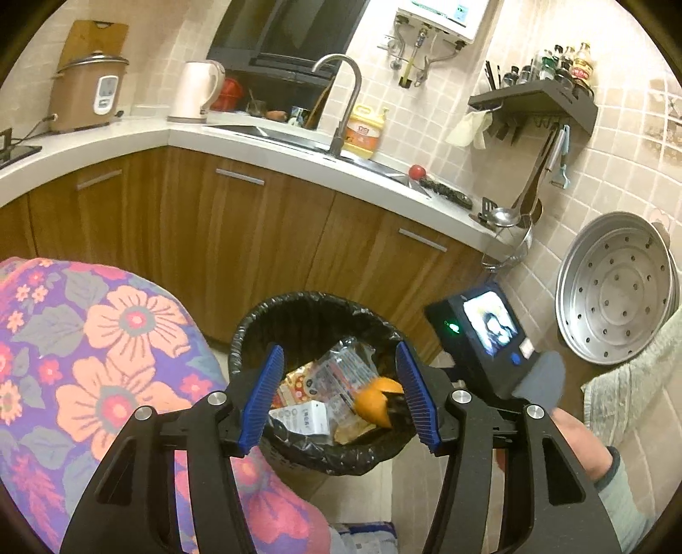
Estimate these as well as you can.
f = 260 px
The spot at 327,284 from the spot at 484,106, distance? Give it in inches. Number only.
31.7
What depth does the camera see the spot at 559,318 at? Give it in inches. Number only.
13.9
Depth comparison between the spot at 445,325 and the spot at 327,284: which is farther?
spot at 327,284
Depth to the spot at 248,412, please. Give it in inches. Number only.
2.8
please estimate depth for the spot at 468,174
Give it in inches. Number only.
35.7
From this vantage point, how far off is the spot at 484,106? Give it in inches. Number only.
25.2
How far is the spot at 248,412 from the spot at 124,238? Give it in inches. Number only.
29.4
